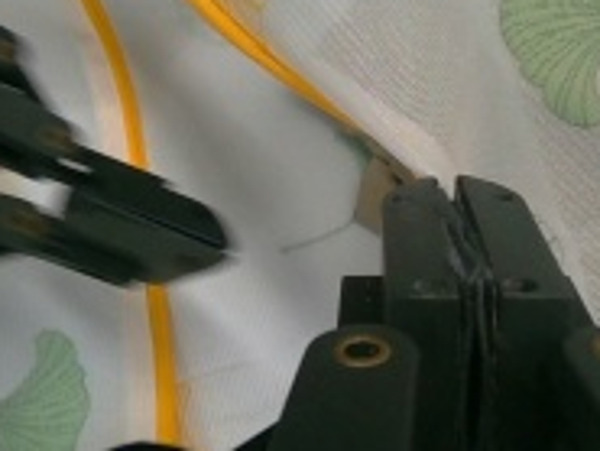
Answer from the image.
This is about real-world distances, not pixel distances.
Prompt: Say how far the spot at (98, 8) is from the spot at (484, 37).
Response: 5.6 inches.

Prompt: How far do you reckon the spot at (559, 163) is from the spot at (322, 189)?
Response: 3.1 inches.

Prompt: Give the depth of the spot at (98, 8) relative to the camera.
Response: 10.5 inches.

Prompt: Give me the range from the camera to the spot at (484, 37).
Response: 9.5 inches.

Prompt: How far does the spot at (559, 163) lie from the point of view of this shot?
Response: 8.8 inches.

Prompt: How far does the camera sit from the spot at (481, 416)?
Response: 3.2 inches.

